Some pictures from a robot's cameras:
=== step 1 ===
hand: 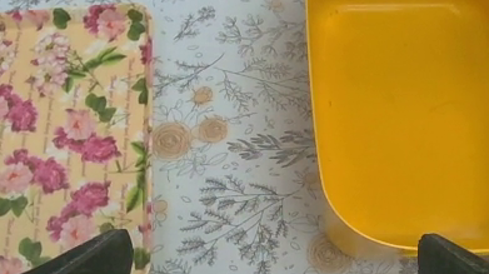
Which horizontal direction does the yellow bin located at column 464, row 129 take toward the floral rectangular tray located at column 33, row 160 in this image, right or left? Left.
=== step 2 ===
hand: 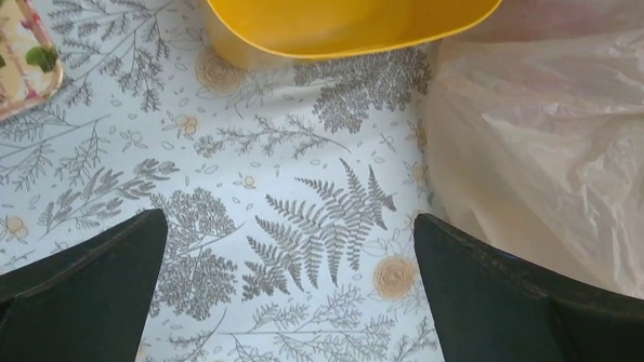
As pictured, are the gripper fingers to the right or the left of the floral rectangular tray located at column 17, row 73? Right.
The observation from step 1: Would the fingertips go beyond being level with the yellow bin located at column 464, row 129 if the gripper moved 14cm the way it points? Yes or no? No.
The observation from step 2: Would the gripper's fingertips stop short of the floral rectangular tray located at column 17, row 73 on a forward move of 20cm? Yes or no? No.
